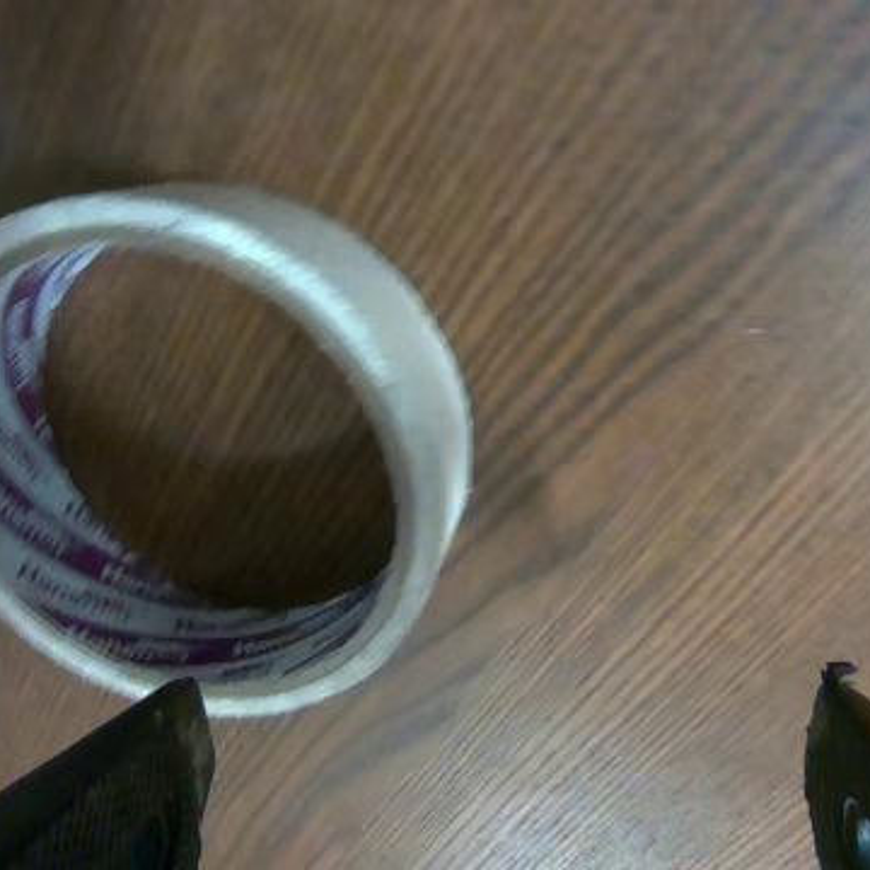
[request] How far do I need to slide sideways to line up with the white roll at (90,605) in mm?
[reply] left: 78
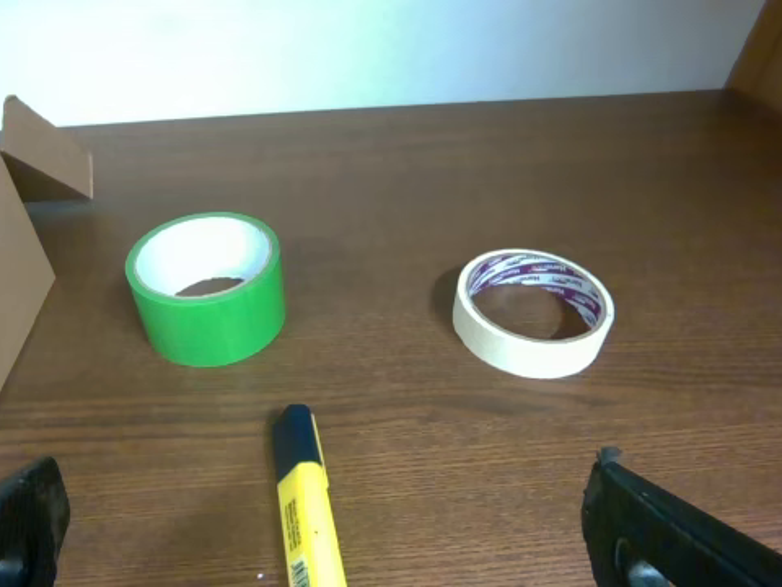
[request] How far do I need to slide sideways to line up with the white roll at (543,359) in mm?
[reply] right: 119
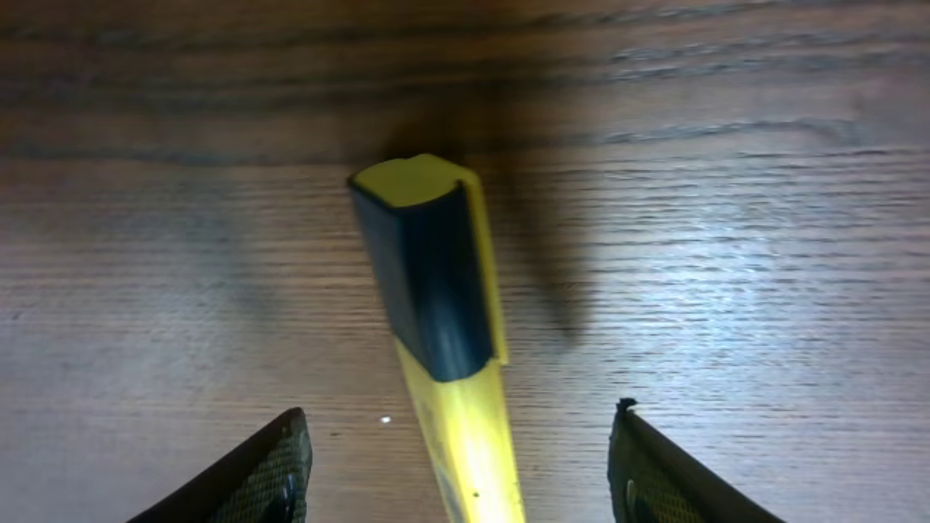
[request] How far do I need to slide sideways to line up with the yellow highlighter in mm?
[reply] left: 6
